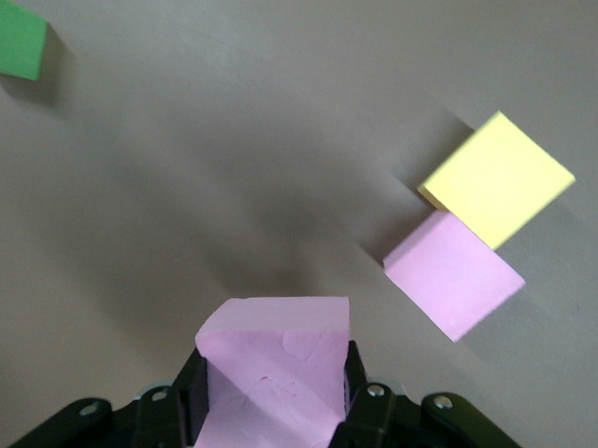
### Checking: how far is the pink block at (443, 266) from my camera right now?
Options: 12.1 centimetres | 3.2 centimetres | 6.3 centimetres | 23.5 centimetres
23.5 centimetres

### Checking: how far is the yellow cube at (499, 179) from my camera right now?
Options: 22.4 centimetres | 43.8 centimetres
22.4 centimetres

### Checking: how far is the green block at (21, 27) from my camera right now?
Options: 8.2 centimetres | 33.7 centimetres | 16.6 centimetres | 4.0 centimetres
33.7 centimetres

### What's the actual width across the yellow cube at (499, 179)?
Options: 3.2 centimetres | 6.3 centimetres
6.3 centimetres

